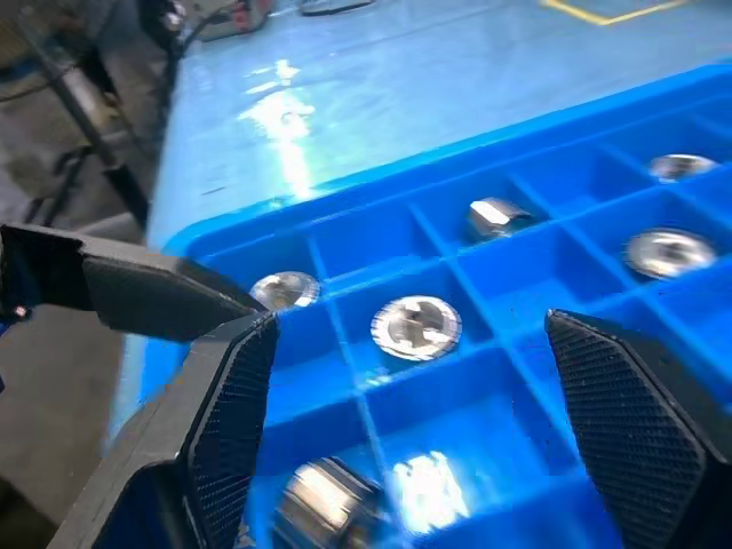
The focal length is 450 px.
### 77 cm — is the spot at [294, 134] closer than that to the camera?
yes

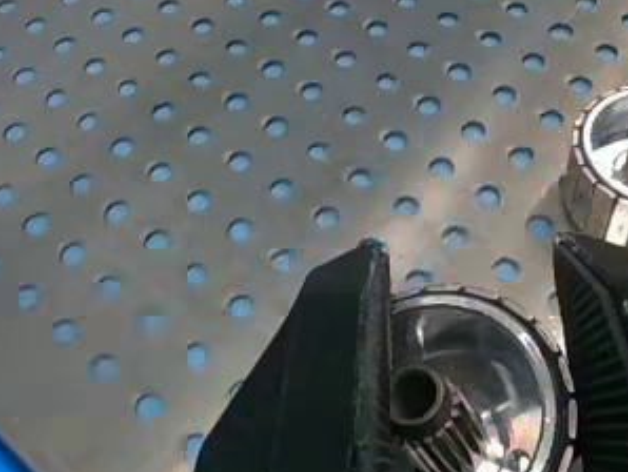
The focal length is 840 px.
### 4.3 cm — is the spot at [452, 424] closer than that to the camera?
no

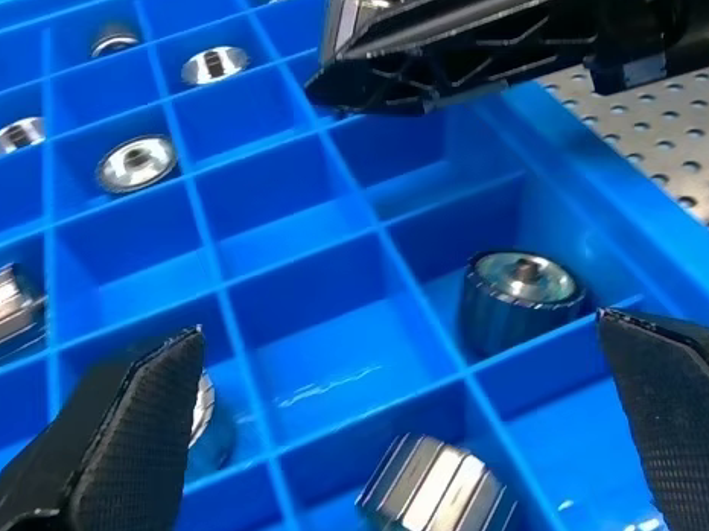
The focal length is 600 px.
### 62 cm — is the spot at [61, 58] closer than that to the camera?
yes

